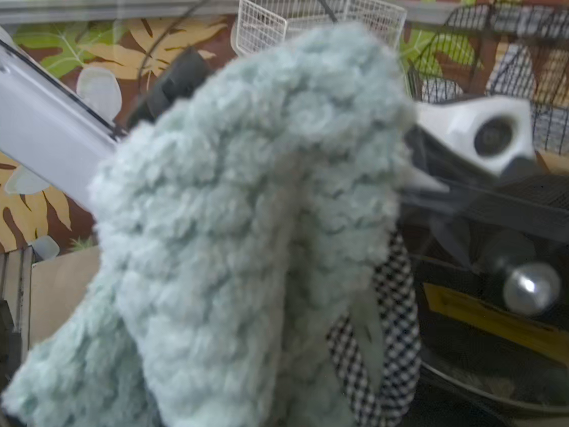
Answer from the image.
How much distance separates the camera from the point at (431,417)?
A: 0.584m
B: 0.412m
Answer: B
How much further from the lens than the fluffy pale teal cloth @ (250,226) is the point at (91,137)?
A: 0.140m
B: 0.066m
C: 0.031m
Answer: A
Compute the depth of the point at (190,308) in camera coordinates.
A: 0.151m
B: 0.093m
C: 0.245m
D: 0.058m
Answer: D
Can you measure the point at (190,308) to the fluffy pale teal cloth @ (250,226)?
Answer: 0.017m
